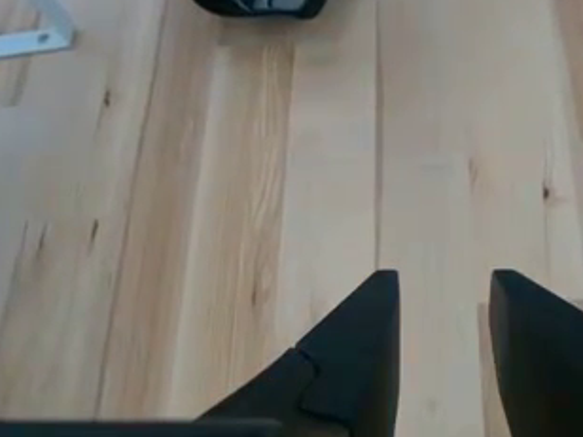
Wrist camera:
Prompt: Report the depth value at point 33,239. Use a full sentence.
Response: From where the picture was taken, point 33,239 is about 12.7 in away.

Prompt: Depth estimate for point 88,375, please. Use a full sentence.
Response: The depth at point 88,375 is 11.3 in.

Prompt: Which is further off, point 284,330 or point 307,31? Use a full sentence.
Response: Of point 284,330 and point 307,31, the more distant from the viewpoint is point 307,31.

Prompt: From the camera's point of view, is point 250,197 more than 20 in away?
Response: no

Prompt: Give me the depth of point 10,386. Use a full sentence.
Response: Point 10,386 appears at a camera distance of 11.7 in.

Prompt: From where this photo was taken, how far away is point 101,316? Use a full sentence.
Response: Measured from the camera, point 101,316 is 11.7 in away.

Prompt: Measure how far point 307,31 and point 284,330 are from each other. Use a full sentence.
Response: Measured point to point, point 307,31 and point 284,330 are 6.3 in apart.

